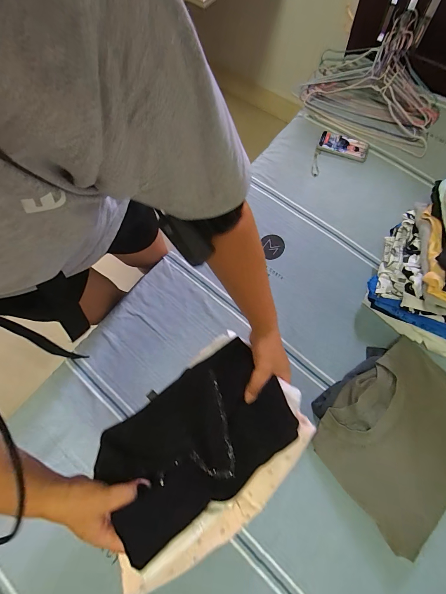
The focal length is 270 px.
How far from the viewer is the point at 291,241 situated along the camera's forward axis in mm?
730

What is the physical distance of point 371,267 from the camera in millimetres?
669

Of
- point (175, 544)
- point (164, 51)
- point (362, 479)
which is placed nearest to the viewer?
point (164, 51)

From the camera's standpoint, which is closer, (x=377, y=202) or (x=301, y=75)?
(x=377, y=202)

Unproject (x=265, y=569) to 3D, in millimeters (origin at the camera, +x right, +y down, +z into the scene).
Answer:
(86, 500, 537)

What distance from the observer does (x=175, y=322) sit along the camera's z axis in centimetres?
69.1

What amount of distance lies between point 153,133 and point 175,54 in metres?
0.04

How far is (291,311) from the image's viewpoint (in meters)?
0.67

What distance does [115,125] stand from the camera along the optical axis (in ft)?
0.46

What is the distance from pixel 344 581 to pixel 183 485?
17.92 inches

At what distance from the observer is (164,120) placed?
0.17 m

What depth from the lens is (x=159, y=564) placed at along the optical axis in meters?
0.36

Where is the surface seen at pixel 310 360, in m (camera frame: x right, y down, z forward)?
(0.212, 0.144, 0.636)

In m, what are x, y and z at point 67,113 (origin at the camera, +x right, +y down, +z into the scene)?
(-0.067, -0.082, 0.123)

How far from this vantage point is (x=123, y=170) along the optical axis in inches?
6.75

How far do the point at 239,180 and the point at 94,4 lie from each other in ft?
0.53

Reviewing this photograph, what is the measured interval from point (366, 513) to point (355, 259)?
53.9 cm

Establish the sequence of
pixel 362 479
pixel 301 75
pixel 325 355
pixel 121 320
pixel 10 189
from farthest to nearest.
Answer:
1. pixel 301 75
2. pixel 121 320
3. pixel 325 355
4. pixel 362 479
5. pixel 10 189

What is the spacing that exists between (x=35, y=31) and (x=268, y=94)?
1577 mm

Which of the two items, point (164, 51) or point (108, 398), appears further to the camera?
point (108, 398)

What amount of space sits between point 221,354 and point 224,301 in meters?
0.25

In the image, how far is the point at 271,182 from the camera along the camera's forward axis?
2.594 feet

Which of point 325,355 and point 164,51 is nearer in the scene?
point 164,51
